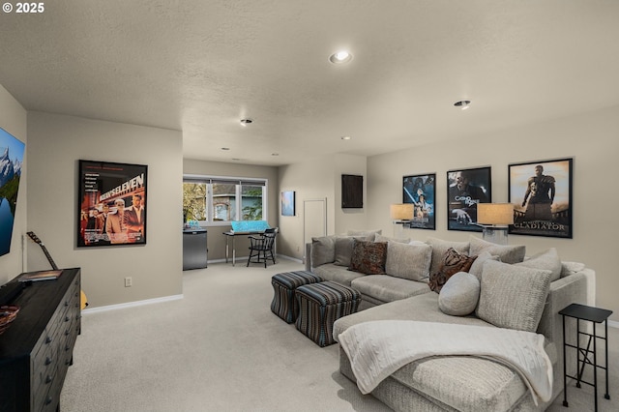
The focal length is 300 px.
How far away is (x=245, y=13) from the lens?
1750mm

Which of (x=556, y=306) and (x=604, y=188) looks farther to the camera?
(x=604, y=188)

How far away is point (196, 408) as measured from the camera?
2029 millimetres

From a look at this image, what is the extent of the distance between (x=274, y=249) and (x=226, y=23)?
6.31 m

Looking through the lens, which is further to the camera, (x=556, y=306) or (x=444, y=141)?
(x=444, y=141)

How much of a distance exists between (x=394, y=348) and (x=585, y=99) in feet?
11.2

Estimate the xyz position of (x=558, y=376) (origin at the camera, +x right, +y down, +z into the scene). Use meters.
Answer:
(1.70, 1.17, 2.03)

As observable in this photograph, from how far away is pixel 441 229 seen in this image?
520 cm

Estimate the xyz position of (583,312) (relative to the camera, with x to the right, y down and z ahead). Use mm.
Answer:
(1876, 731, 2033)

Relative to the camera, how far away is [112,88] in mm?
2840

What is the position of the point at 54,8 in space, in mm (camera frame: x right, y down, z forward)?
(-1458, -1131, 1699)

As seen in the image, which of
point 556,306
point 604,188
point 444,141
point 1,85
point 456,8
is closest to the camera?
point 456,8

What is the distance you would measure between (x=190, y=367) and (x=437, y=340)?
6.67ft

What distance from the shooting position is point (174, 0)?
1.64m

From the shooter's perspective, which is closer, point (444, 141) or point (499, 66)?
point (499, 66)

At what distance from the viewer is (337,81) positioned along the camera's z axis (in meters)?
2.72

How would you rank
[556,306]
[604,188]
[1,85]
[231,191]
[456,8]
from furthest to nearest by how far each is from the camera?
[231,191]
[604,188]
[1,85]
[556,306]
[456,8]

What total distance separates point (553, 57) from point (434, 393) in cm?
254

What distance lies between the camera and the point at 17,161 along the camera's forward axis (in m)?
2.71

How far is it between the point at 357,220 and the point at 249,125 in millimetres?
3402

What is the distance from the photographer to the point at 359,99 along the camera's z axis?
3.15 m

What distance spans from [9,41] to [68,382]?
8.28ft

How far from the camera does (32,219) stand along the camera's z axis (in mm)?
3506
